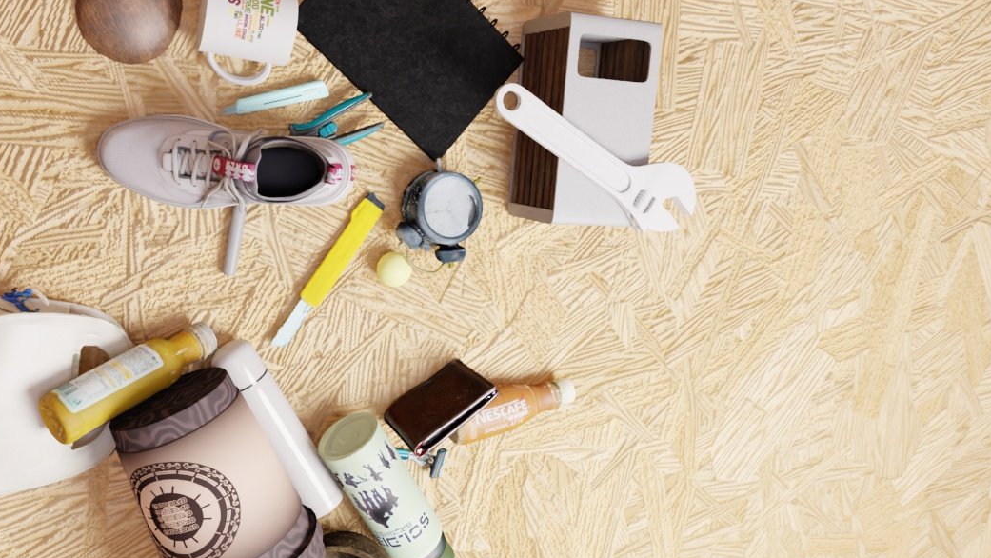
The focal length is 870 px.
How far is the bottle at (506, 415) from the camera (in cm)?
107.2
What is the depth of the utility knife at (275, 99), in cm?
94.4
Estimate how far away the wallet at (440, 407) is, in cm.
101.9
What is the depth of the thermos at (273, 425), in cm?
98.3
